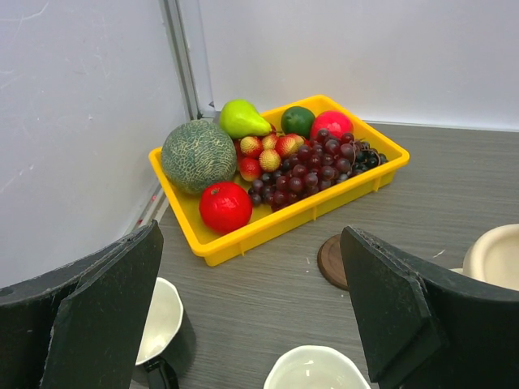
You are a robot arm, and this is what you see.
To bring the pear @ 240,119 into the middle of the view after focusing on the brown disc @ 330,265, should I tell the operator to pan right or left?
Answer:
left
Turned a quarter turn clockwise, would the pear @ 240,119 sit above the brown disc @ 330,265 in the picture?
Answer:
yes
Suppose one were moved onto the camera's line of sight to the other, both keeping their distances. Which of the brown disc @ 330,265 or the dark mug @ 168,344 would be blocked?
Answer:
the brown disc
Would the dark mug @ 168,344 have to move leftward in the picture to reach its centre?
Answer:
no
